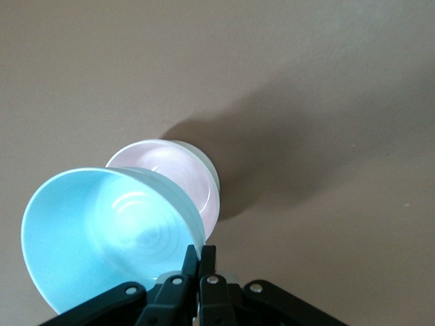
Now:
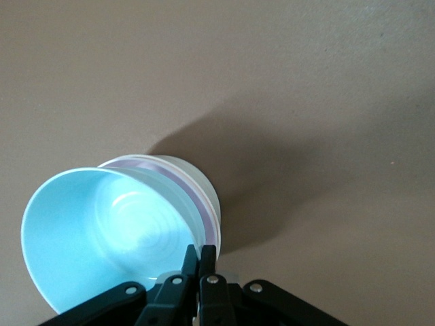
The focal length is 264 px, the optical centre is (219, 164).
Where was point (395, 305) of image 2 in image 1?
[358, 258]
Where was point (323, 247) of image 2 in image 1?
[303, 213]
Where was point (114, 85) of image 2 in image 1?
[133, 82]
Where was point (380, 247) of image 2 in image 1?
[347, 213]
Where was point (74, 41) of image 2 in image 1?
[99, 45]
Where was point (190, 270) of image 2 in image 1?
on the gripper
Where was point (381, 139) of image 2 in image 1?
[347, 127]
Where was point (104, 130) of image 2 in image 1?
[124, 119]
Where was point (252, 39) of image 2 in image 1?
[246, 46]
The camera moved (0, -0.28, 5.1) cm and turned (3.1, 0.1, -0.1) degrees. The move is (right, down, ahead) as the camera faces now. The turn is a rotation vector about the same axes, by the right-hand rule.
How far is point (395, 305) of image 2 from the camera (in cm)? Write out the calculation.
Same point in image 1: (358, 258)
Lens distortion: small
With the camera's turn undone = (358, 258) rotated by (-3.1, -0.1, 0.1) degrees = (360, 275)
Shift in x = 360 - 395 = -35 px
Pixels from centre = 360 - 219 = 141 px
Depth = (focal length · move right - pixels from centre · move ahead) / shift = (264 · 0 - 141 · 5.1) / (-35) = (0 - 719.1) / (-35) = -719.1 / (-35) = 20.5 cm
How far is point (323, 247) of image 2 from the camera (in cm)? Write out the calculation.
Same point in image 1: (303, 213)
Lens distortion: small
With the camera's turn undone = (303, 213) rotated by (-3.1, -0.1, 0.1) degrees = (303, 228)
Shift in x = 303 - 323 = -20 px
Pixels from centre = 303 - 219 = 84 px
Depth = (focal length · move right - pixels from centre · move ahead) / shift = (264 · 0 - 84 · 5.1) / (-20) = (0 - 428.4) / (-20) = -428.4 / (-20) = 21.4 cm
